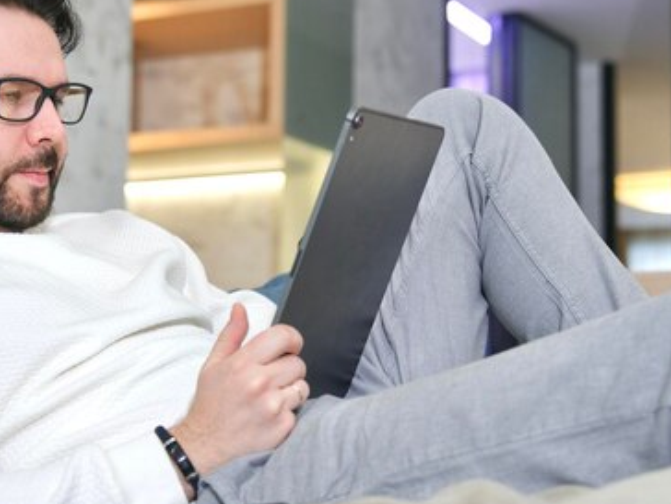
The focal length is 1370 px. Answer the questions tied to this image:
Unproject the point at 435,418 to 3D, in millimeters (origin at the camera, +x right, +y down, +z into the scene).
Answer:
(86, 143, 1177)

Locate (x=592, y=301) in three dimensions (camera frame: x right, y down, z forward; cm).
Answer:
(28, 5, 150)

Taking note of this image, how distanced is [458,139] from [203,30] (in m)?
3.28

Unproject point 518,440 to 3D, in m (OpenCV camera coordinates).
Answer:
(0.15, 0.15, 1.12)

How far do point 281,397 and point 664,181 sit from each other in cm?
1074

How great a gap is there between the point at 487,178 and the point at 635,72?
797 centimetres

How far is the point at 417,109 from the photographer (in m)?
1.63

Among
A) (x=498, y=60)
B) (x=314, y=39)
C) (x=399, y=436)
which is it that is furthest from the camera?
(x=498, y=60)

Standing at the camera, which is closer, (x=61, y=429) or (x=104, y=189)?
(x=61, y=429)

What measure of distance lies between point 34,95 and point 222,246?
3.36 meters

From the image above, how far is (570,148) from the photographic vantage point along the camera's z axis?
27.0 ft

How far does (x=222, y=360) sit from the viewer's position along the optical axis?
127cm

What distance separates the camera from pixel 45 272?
1535 millimetres

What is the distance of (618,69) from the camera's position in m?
9.14

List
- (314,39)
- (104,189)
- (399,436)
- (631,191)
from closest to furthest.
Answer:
1. (399,436)
2. (104,189)
3. (314,39)
4. (631,191)

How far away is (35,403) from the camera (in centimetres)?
135

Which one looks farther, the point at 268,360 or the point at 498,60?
the point at 498,60

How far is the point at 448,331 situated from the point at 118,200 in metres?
1.89

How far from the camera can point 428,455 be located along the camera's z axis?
1.16 m

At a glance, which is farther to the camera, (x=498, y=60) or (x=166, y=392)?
(x=498, y=60)

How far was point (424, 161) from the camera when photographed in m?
1.47

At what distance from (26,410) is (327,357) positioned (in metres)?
0.33

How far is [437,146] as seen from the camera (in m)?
1.49
